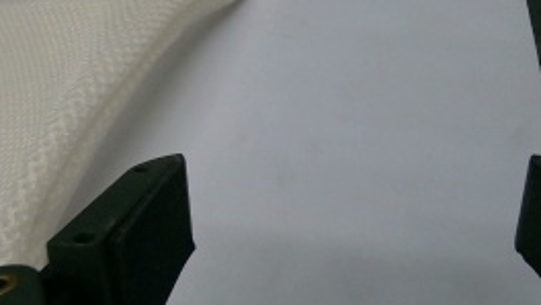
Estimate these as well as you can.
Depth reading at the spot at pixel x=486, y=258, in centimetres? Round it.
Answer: 13 centimeters
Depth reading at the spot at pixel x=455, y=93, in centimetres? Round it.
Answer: 19 centimeters
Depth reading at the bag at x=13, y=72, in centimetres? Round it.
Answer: 23 centimeters
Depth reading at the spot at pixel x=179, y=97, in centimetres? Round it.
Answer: 22 centimeters
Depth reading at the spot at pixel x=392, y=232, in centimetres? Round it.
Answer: 15 centimeters
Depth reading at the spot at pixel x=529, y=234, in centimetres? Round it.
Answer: 9 centimeters
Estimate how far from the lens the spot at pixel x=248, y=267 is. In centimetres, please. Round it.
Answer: 15 centimeters
